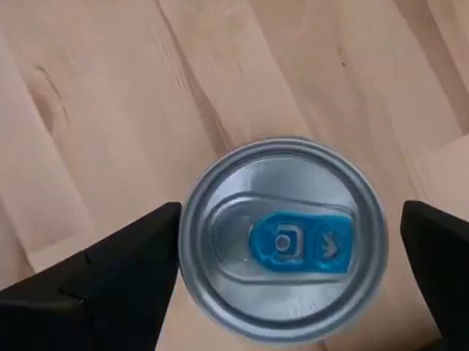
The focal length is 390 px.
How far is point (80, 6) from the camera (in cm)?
22.6
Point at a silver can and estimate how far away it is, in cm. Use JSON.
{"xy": [282, 226], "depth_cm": 9.1}
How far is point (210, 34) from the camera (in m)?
0.226
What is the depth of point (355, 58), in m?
0.226
